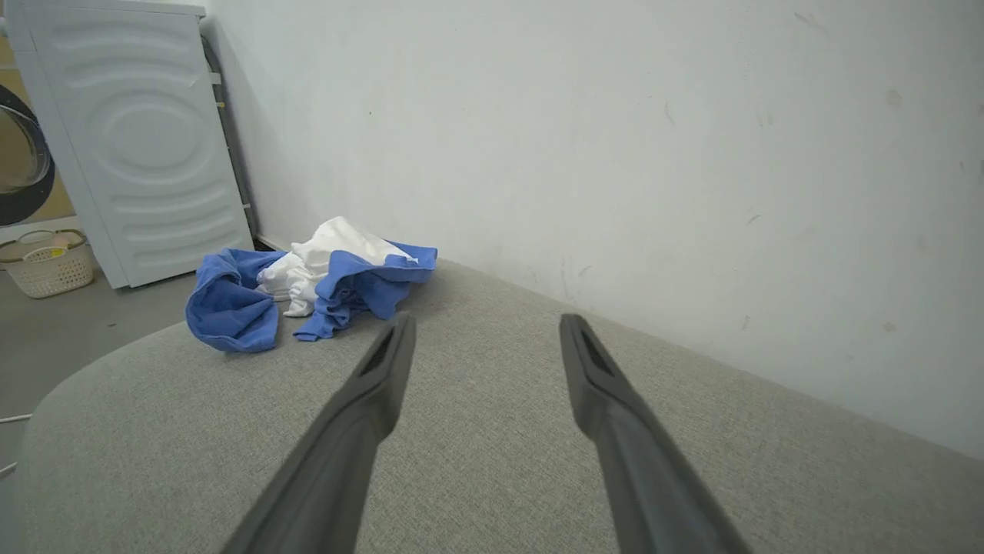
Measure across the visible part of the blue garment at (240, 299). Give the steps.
Physical size ≈ 8.6 cm
Edge pixels: (190, 294), (274, 303)
Size in pixels = √((274 − 190)² + (303 − 294)²) = 84 px
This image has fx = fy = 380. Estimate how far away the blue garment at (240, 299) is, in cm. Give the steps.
Distance from the camera = focal length × physical size ÷ size in pixels = 380 × 8.6 ÷ 84 = 38.9 cm
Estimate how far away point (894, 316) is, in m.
0.36
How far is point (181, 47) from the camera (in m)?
1.17
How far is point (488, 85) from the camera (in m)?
0.59
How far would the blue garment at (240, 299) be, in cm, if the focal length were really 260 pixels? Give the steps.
Distance from the camera = focal length × physical size ÷ size in pixels = 260 × 8.6 ÷ 84 = 26.6 cm
